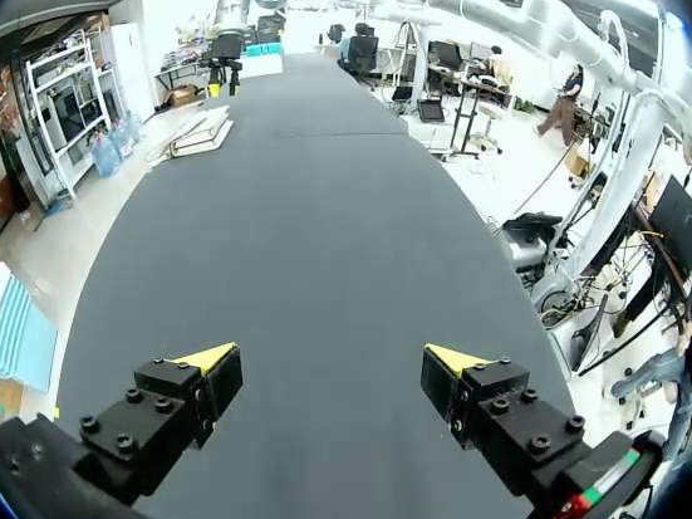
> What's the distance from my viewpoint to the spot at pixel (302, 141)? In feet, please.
~1.9ft
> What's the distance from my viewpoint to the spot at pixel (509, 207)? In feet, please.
~6.0ft
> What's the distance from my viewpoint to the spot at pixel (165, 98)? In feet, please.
~12.2ft
